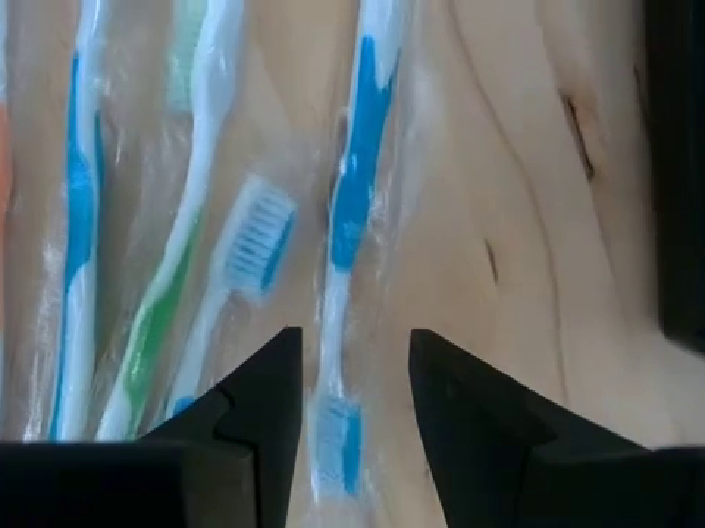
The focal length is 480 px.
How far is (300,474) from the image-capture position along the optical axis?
0.144 m

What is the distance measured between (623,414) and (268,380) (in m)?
0.133

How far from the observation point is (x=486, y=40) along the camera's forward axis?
0.136m

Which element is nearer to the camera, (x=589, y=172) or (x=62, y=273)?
(x=62, y=273)

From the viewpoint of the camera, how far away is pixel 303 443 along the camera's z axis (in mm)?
142

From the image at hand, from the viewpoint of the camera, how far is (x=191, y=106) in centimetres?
12.2

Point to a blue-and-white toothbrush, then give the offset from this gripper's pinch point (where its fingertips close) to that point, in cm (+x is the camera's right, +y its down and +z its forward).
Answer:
(356, 206), offset (0.0, -3.5, 2.4)

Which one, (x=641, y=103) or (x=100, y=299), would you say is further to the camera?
(x=641, y=103)

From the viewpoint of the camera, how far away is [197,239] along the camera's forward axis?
4.94 inches

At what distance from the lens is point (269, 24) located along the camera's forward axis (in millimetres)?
126

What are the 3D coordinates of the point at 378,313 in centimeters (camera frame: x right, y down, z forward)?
(0.7, 1.4, 14.1)

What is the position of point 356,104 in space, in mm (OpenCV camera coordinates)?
(1, -43, 129)

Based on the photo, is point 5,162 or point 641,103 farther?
point 641,103

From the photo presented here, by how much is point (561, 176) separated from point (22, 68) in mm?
151

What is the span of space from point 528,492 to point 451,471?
2.4 centimetres

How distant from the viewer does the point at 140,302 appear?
126 millimetres

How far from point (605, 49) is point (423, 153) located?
6.0 centimetres

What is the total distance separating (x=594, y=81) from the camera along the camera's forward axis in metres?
0.142
